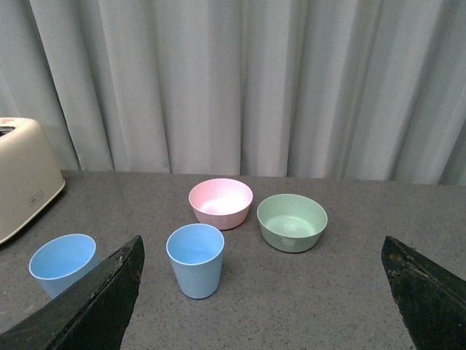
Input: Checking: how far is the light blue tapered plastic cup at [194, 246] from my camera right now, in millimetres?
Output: about 428 millimetres
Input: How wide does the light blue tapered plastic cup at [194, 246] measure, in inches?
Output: about 2.5 inches
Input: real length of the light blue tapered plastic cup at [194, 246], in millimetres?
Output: about 100 millimetres
